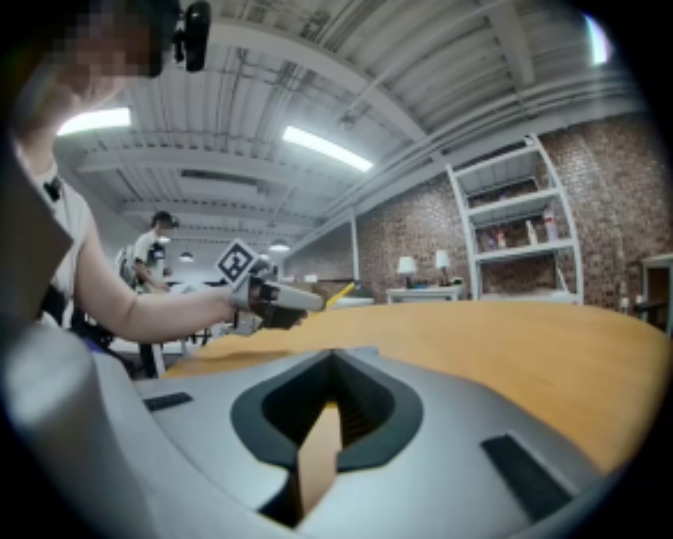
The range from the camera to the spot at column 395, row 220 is two hundred fifty-seven centimetres.
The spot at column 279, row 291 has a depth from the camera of twenty-four centimetres.
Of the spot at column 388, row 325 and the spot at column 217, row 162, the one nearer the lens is the spot at column 388, row 325.
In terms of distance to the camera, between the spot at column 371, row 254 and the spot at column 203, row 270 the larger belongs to the spot at column 203, row 270.
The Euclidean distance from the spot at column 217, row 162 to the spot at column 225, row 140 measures thirty-five centimetres.
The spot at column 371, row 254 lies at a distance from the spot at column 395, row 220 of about seventy-eight centimetres.
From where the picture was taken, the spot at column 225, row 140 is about one hundred sixty-two centimetres away.
